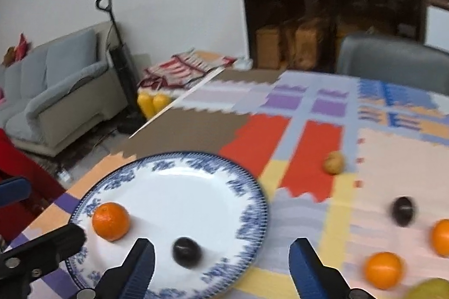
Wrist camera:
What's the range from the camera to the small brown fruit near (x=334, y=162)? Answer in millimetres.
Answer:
290 mm
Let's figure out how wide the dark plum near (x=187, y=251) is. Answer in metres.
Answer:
0.028 m
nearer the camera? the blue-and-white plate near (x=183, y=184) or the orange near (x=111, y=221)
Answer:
The orange
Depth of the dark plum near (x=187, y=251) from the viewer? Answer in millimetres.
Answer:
213 mm
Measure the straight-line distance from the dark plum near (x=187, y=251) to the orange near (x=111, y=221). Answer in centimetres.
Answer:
8.4 cm
